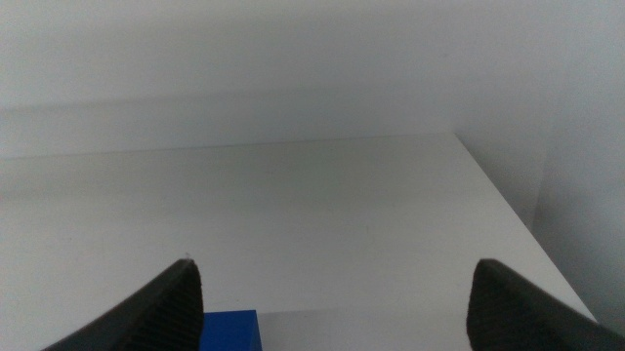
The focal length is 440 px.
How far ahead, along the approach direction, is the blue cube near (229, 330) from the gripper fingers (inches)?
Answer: 4.9 inches
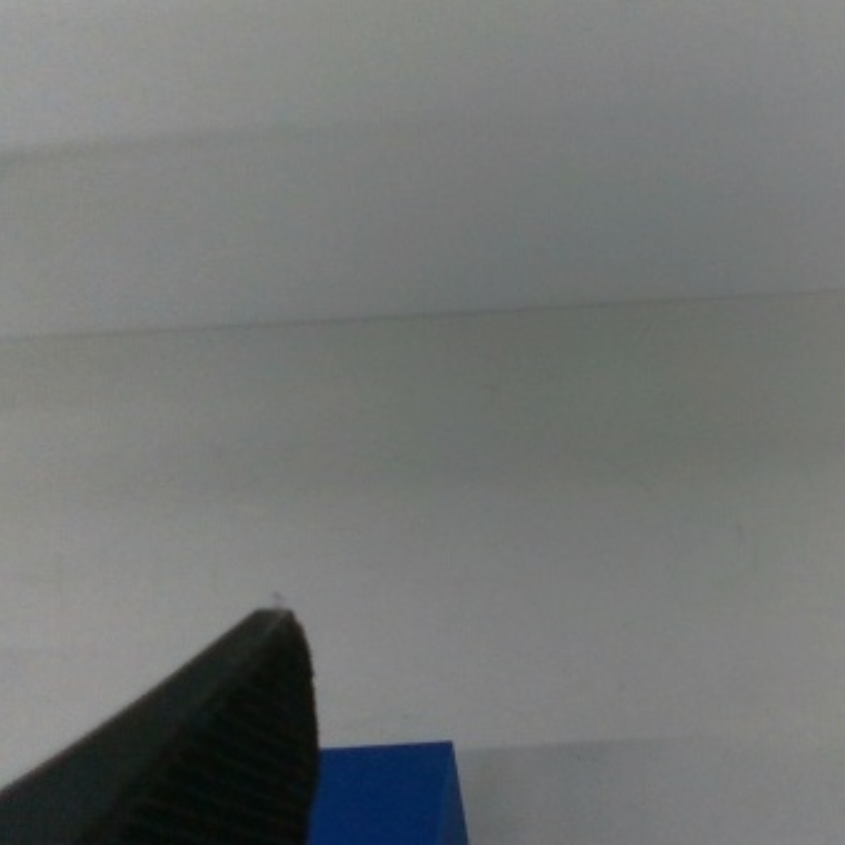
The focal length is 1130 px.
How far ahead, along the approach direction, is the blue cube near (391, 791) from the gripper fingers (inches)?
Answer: 4.9 inches
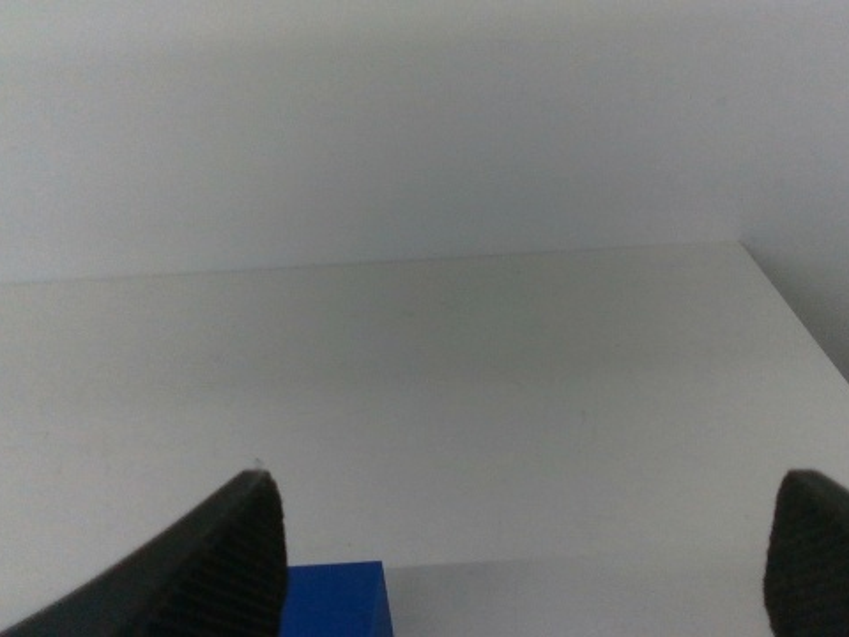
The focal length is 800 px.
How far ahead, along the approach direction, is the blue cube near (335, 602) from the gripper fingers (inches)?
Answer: 4.8 inches
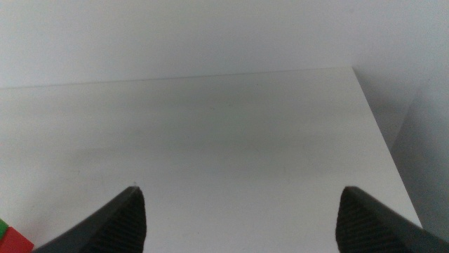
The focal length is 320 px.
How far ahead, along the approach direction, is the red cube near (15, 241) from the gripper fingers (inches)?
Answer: 7.4 inches
